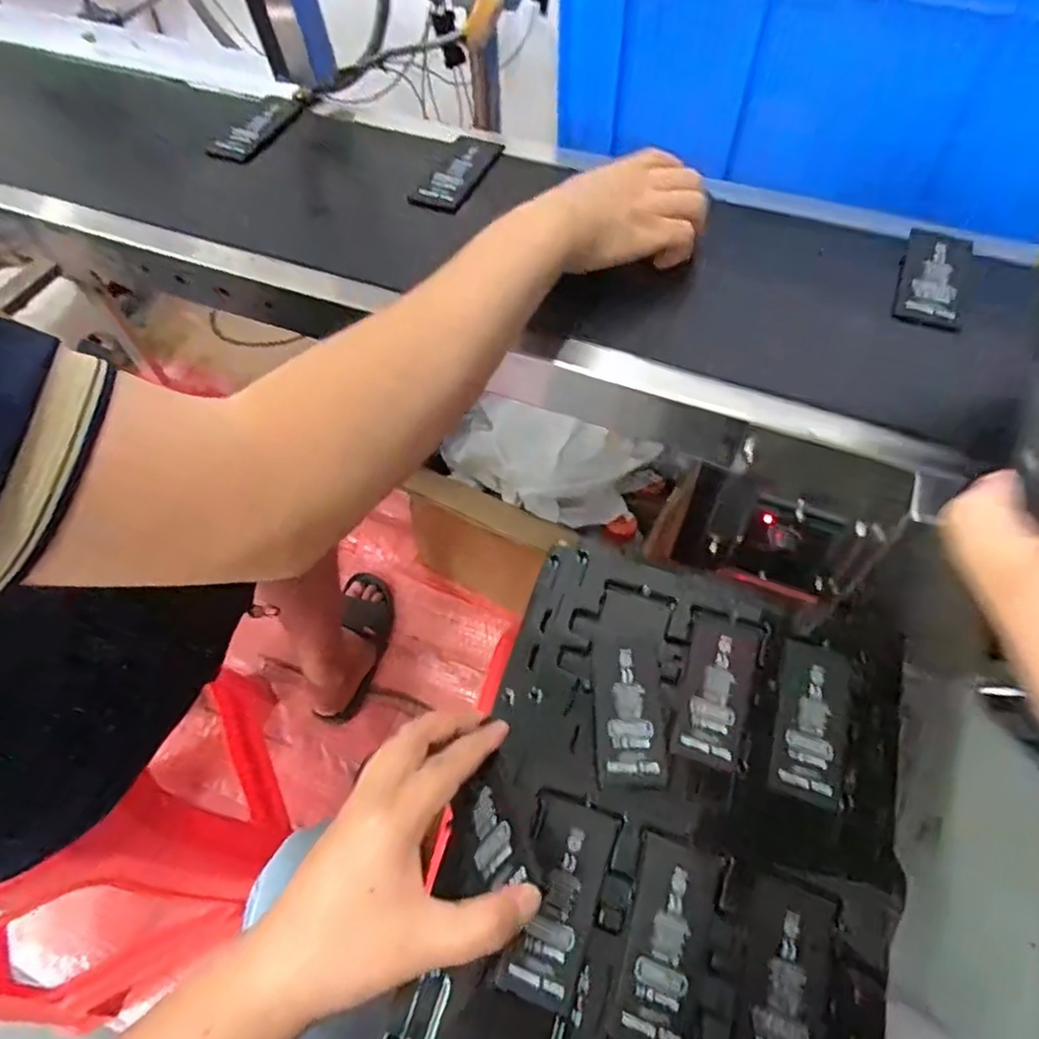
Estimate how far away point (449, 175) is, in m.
0.547
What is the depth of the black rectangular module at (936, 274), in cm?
46.6
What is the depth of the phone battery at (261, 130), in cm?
59.3
